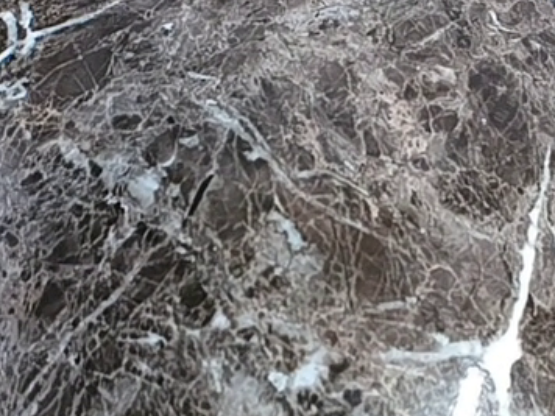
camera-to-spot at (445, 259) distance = 18 cm.
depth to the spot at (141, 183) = 17 cm.
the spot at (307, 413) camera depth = 15 cm.
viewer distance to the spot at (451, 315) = 17 cm.
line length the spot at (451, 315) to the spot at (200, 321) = 8 cm.
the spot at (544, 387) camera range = 16 cm.
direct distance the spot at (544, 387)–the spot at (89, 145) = 18 cm.
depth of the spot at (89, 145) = 18 cm.
